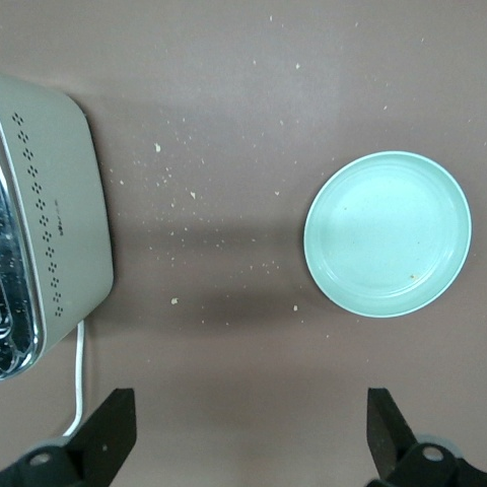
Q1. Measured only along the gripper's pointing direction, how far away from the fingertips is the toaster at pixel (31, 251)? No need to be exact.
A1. 5 inches.

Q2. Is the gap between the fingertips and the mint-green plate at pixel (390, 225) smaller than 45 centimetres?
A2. Yes.

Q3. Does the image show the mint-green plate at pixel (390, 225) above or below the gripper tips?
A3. Above.

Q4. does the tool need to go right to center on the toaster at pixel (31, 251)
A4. No.

